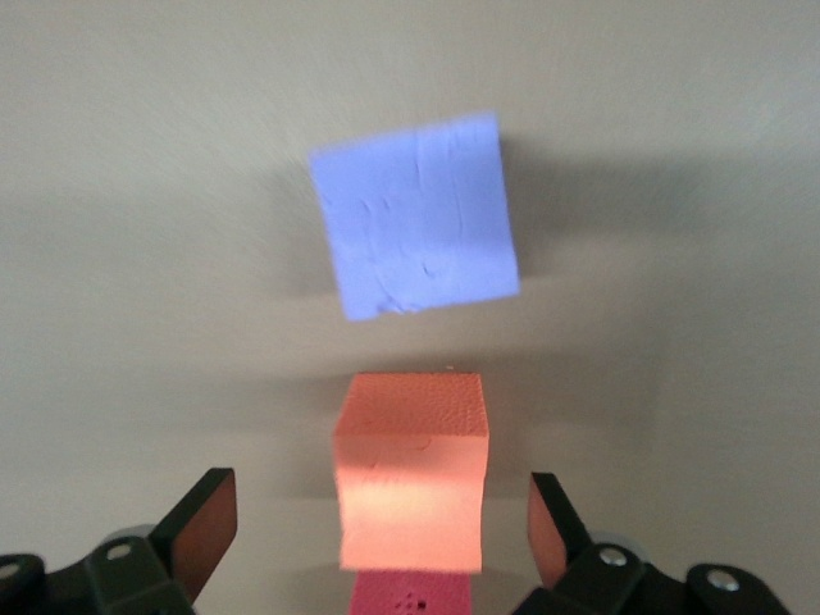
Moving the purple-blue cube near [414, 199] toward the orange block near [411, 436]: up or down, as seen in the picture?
down
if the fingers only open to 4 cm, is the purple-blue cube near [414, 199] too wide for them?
yep
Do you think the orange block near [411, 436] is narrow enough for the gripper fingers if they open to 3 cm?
nope
